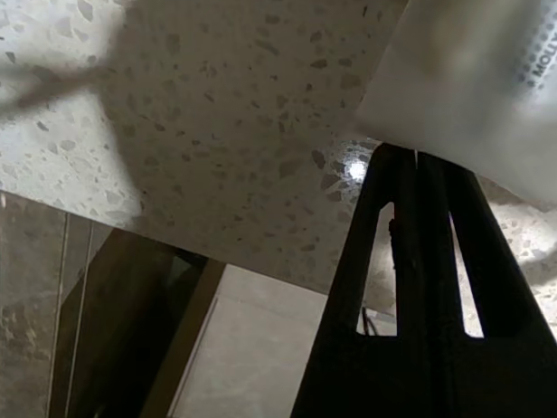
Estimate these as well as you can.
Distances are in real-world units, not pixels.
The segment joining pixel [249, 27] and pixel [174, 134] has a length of 3.9 cm.
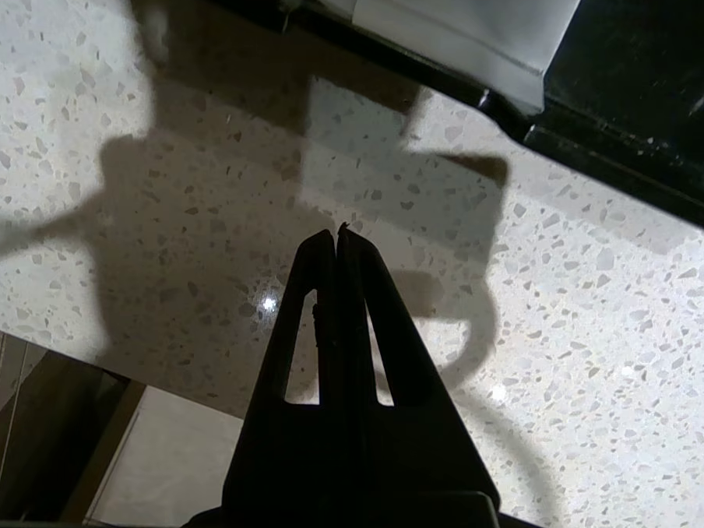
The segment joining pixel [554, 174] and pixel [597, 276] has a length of 3.8 cm.
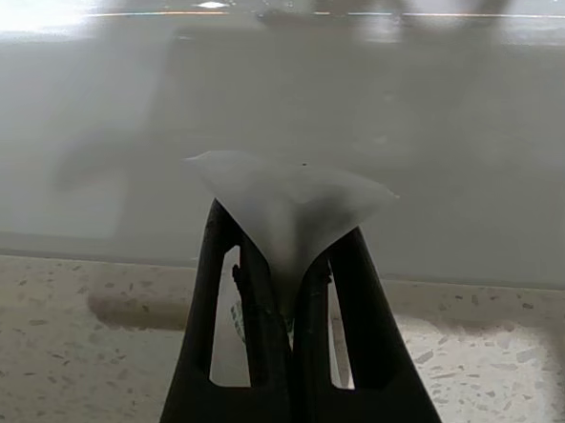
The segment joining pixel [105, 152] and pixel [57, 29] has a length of 7.2 cm.
